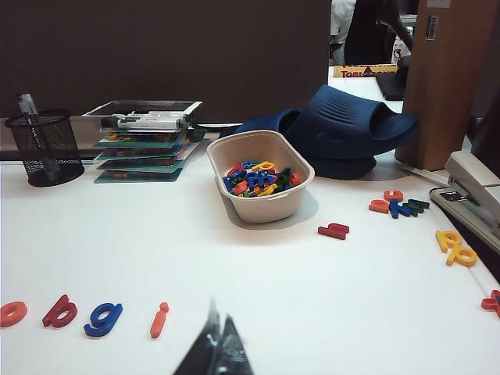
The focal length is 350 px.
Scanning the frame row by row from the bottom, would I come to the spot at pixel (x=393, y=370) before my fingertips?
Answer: Yes.
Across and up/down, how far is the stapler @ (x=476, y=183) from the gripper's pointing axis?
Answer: Right 24.0 centimeters / down 11.6 centimeters.
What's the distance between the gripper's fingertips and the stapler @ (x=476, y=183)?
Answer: 38.0 centimeters.
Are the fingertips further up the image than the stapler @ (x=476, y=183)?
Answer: No.
